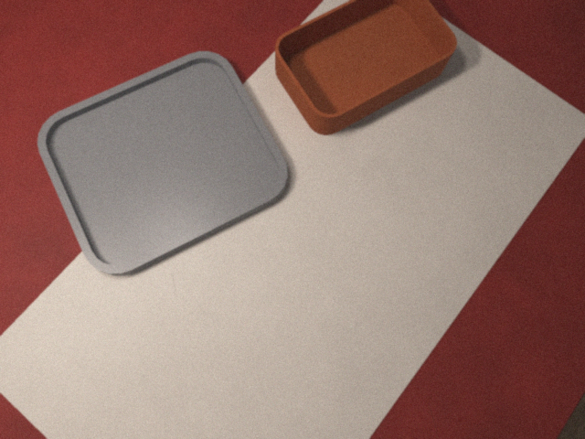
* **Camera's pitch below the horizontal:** 75 degrees
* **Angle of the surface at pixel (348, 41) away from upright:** 90 degrees
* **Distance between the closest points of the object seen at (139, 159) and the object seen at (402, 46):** 3.6 centimetres
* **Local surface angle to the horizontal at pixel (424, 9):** 89 degrees
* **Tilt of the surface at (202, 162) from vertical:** 90 degrees
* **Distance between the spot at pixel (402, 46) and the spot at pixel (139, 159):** 27.8 centimetres
